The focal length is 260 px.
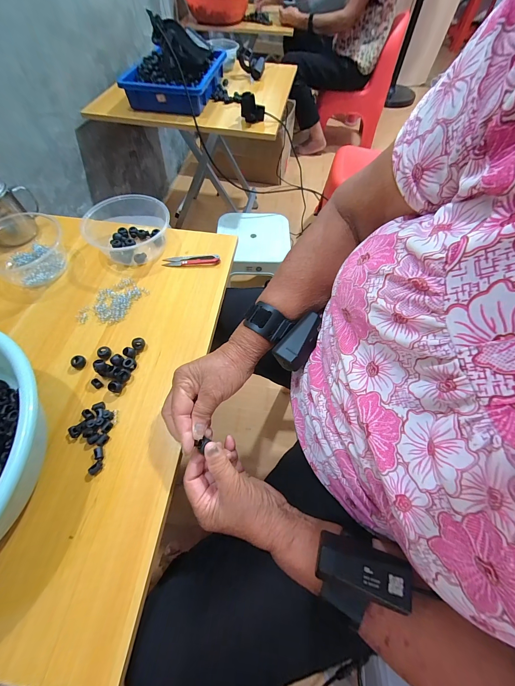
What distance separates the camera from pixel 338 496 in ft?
0.913

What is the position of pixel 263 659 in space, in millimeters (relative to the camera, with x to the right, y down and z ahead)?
(6, 329, 268)

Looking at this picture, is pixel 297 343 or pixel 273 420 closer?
pixel 297 343

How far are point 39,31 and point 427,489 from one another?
3.841ft

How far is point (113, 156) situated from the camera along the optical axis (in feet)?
3.337

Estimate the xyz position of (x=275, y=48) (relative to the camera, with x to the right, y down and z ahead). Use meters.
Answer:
(0.118, -1.946, 1.705)

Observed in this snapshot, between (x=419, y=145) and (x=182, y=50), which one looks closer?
(x=419, y=145)

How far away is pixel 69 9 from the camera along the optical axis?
2.346 feet

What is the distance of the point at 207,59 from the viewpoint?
2.687 ft

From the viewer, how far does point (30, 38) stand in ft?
2.019

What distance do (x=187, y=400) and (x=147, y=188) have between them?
1318 mm

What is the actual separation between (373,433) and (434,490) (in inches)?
1.84

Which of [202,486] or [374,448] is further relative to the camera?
[202,486]

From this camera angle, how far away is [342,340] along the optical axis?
22.5 centimetres

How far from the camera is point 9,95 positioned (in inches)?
23.55

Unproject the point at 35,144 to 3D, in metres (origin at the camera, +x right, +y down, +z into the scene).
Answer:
(-0.583, -0.519, 0.676)

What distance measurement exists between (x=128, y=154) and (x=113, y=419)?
47.97 inches

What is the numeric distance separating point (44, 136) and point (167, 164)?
2.925 ft

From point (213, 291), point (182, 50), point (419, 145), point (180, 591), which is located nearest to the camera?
point (419, 145)

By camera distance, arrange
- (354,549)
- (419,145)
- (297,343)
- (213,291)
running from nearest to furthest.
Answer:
(419,145) → (354,549) → (297,343) → (213,291)

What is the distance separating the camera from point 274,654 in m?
0.272

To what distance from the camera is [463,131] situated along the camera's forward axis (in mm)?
153

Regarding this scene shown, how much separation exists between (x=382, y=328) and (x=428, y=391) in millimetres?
50
